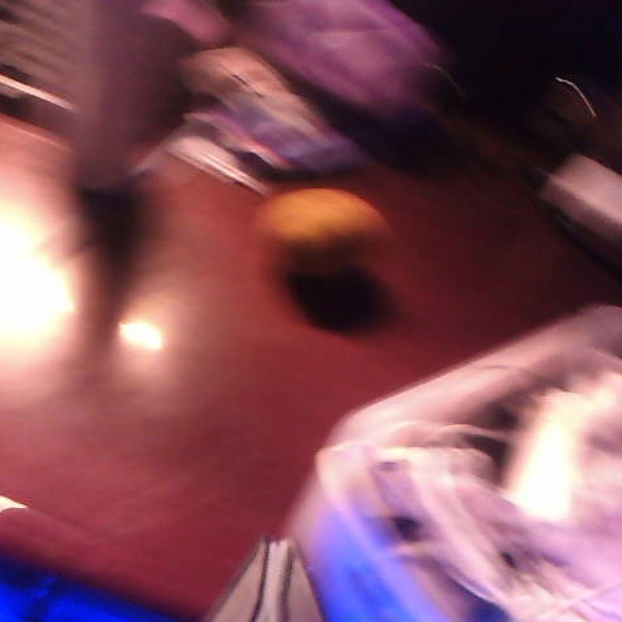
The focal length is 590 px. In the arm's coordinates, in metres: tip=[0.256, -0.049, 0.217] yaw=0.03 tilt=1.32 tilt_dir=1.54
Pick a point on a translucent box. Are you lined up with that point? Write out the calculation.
Translucent box: at (531, 481)
Going straight down, the gripper lands: below the picture
Error right in the picture ~ 0.131 m
Error up in the picture ~ 0.100 m
Picture right, in the arm's axes = (cos(yaw), sin(yaw)) = (cos(0.03), sin(0.03)) = (1.000, 0.030)
Picture up, in the arm's axes = (-sin(yaw), cos(yaw)) = (-0.030, 1.000)
Move = error right * picture right + error up * picture up = 0.131 * (1.000, 0.030) + 0.100 * (-0.030, 1.000) = (0.128, 0.104) m
Target = tip + move = (0.256, -0.049) + (0.128, 0.104) = (0.384, 0.055) m
Length of the move = sqrt(0.128**2 + 0.104**2) = 0.165 m
Lined up (within 0.02 m)? 0.165 >= 0.02, so no
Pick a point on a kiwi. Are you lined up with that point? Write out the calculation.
Kiwi: at (322, 218)
Going straight down, the gripper lands: below the picture
Error right in the picture ~ 0.026 m
Error up in the picture ~ 0.267 m
Picture right, in the arm's axes = (cos(yaw), sin(yaw)) = (cos(0.03), sin(0.03)) = (1.000, 0.030)
Picture up, in the arm's axes = (-sin(yaw), cos(yaw)) = (-0.030, 1.000)
Move = error right * picture right + error up * picture up = 0.026 * (1.000, 0.030) + 0.267 * (-0.030, 1.000) = (0.018, 0.268) m
Target = tip + move = (0.256, -0.049) + (0.018, 0.268) = (0.274, 0.219) m
Length of the move = sqrt(0.018**2 + 0.268**2) = 0.269 m
Lined up (within 0.02 m)? 0.269 >= 0.02, so no
